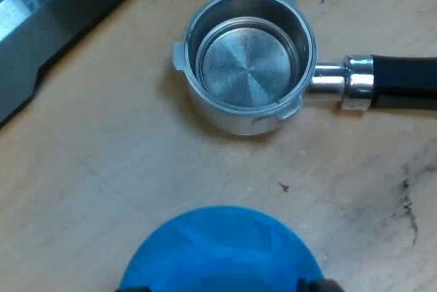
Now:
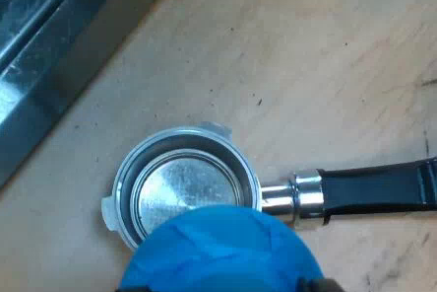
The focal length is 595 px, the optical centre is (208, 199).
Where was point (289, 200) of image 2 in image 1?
[341, 80]
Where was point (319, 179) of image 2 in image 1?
[372, 62]
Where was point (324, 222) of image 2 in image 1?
[371, 105]
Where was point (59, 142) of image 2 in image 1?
[136, 12]
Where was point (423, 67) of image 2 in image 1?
out of view
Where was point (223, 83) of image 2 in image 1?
out of view
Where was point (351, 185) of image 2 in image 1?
[401, 70]
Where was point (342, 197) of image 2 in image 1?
[391, 80]
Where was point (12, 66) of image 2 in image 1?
out of view
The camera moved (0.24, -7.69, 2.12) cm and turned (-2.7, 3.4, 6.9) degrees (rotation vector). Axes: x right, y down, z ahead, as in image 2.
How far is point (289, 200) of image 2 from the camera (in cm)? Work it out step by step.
In image 1: (341, 80)
Lens distortion: small
With the camera's turn undone = (341, 80) rotated by (2.7, -3.4, -6.9) degrees = (289, 39)
Disparity in y = 39 − 200 = -161 px
Pixels from centre = 39 − 199 = -160 px
Depth = (focal length × move down − pixels from centre × move ahead) ÷ disparity = (595 × (-7.69) − (-160) × 2.12) ÷ (-161) = (-4575.55 − (-339.2)) ÷ (-161) = -4236.35 ÷ (-161) = 26.3 cm
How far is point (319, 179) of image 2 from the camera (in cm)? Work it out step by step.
In image 1: (372, 62)
Lens distortion: small
With the camera's turn undone = (372, 62) rotated by (2.7, -3.4, -6.9) degrees = (317, 18)
Disparity in y = 18 − 179 = -161 px
Pixels from centre = 18 − 199 = -181 px
Depth = (focal length × move down − pixels from centre × move ahead) ÷ disparity = (595 × (-7.69) − (-181) × 2.12) ÷ (-161) = (-4575.55 − (-383.72)) ÷ (-161) = -4191.83 ÷ (-161) = 26.0 cm
